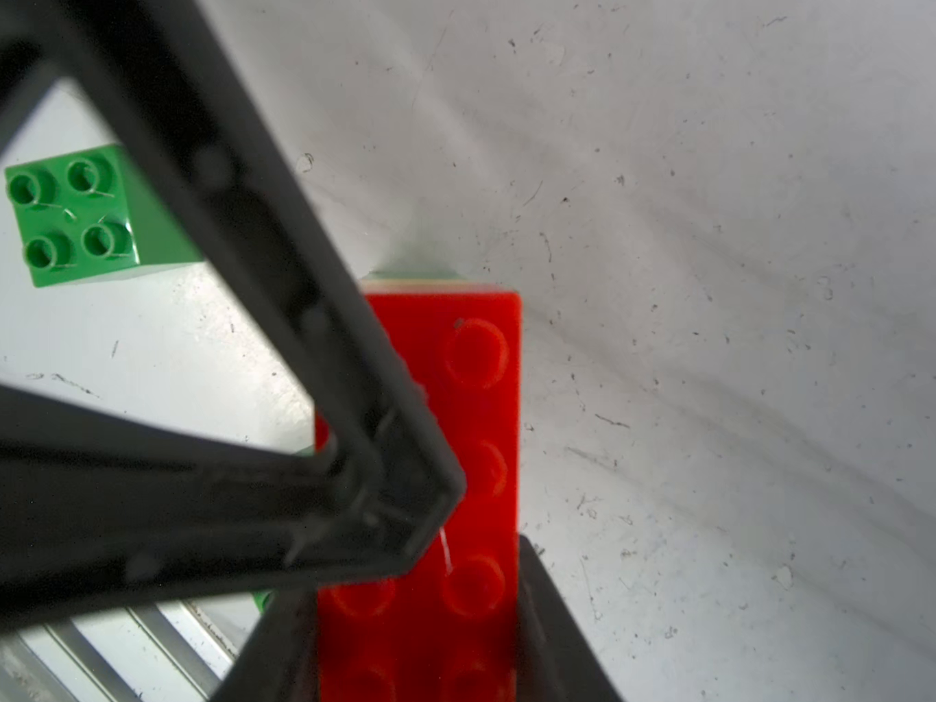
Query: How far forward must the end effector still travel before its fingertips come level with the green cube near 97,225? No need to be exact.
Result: 6 centimetres
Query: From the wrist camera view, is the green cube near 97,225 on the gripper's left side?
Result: yes
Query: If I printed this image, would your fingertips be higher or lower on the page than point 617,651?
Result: higher
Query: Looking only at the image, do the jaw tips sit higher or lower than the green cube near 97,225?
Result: lower
